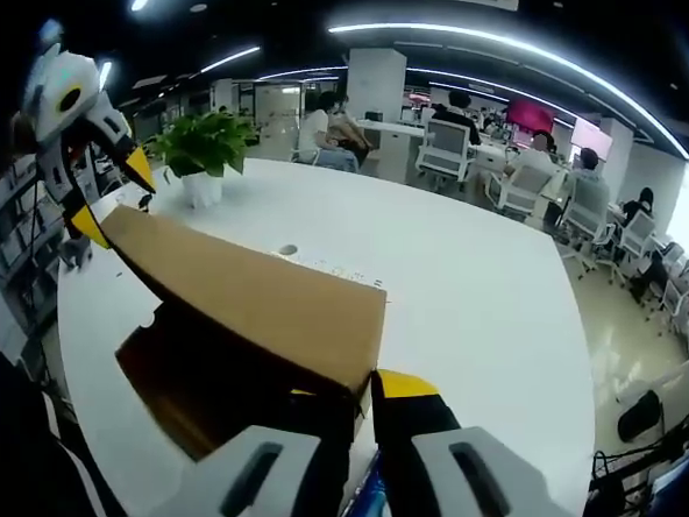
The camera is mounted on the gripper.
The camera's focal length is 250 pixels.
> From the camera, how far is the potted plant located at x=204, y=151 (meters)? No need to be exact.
From where the picture was taken, the potted plant located at x=204, y=151 is about 0.6 m away.
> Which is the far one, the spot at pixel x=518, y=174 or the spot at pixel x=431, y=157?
In terms of distance to the camera, between the spot at pixel x=518, y=174 and the spot at pixel x=431, y=157 the larger belongs to the spot at pixel x=431, y=157.
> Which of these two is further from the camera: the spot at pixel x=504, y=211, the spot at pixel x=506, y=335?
Ranking the spot at pixel x=504, y=211 and the spot at pixel x=506, y=335 by depth, the farther comes out as the spot at pixel x=504, y=211.
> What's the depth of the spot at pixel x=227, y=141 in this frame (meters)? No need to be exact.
The range from the camera to the spot at pixel x=227, y=141 is 0.6 m.
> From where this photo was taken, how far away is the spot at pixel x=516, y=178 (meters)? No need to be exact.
The depth of the spot at pixel x=516, y=178 is 1.8 m.
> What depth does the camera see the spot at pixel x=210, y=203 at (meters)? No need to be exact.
From the lens, the spot at pixel x=210, y=203 is about 0.7 m away.
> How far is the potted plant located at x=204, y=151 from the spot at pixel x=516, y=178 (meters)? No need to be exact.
The potted plant located at x=204, y=151 and the spot at pixel x=516, y=178 are 2.3 m apart.
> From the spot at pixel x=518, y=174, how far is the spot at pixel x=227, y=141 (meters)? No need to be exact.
The actual distance between the spot at pixel x=518, y=174 and the spot at pixel x=227, y=141 is close to 2.2 m.
